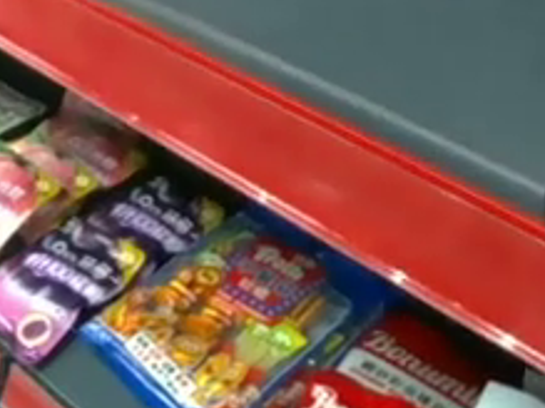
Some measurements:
Seen from the camera, the spot at pixel (379, 157) lies at a depth of 27.2 cm.
For the spot at pixel (367, 200) versus the spot at pixel (23, 43), closer to the camera is the spot at pixel (367, 200).
The spot at pixel (158, 190) lies at roughly 84.8 cm from the camera.
The distance from the spot at pixel (367, 200) to the spot at pixel (1, 247) is 57.4 cm.
In camera coordinates, the spot at pixel (1, 247) has a depth of 77.0 cm.
The distance from the camera to the spot at pixel (374, 349) is 71.4 cm.
Looking through the camera, the spot at pixel (250, 55) is about 30.0 cm away.
